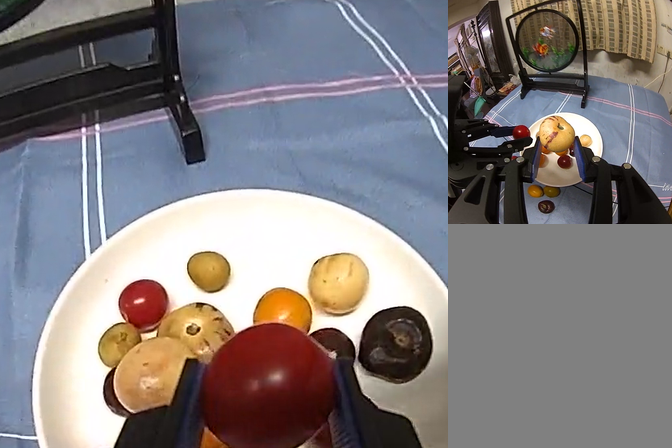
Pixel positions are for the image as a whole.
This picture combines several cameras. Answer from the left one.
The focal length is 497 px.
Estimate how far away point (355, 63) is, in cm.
47.5
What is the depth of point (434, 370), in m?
0.279
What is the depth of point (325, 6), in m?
0.544
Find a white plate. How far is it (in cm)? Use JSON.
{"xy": [105, 257], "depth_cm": 30.7}
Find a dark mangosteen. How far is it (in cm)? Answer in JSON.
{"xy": [396, 343], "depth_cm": 27.9}
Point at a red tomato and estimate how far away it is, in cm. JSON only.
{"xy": [267, 399], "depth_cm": 10.0}
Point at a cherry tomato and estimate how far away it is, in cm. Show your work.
Pixel: (142, 301)
Edge pixels: (126, 320), (161, 286)
Apparent size = sqrt((161 - 126)^2 + (320 - 286)^2) = 49 px
Real size ≈ 3.0 cm
Depth = focal length * real size / apparent size = 497 * 3.0 / 49 = 30.4 cm
